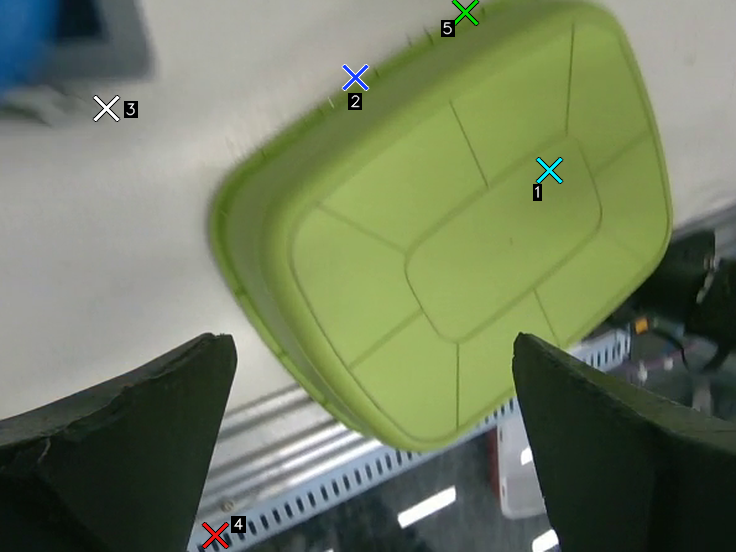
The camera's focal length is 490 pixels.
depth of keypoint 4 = 40.2 centimetres
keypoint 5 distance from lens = 37.6 centimetres
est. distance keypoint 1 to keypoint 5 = 14.3 centimetres
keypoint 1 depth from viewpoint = 34.2 centimetres
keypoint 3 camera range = 30.1 centimetres
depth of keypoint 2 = 35.5 centimetres
